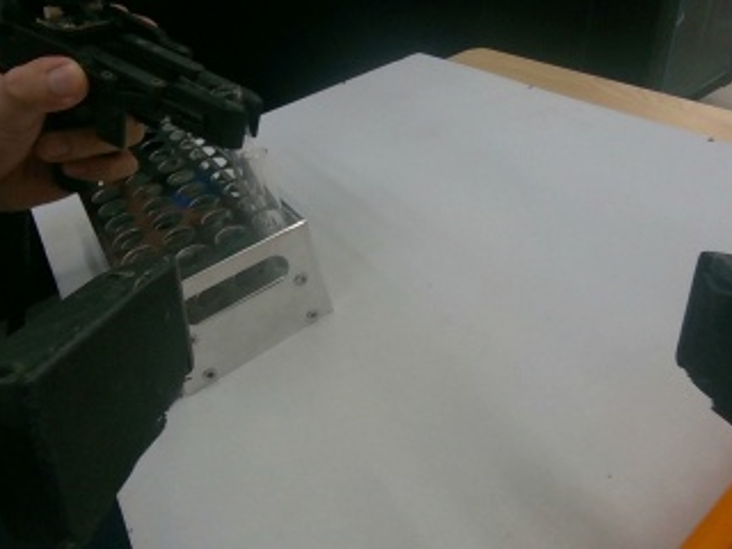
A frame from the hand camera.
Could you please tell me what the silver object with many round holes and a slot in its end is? A test tube rack
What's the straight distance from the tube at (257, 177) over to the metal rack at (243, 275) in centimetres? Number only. 5.6
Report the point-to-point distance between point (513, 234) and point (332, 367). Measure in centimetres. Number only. 16.3
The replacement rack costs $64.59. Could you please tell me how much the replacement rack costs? The replacement rack costs $64.59.
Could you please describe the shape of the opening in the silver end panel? It is a long slot with rounded ends.
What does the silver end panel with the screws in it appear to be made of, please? Metal
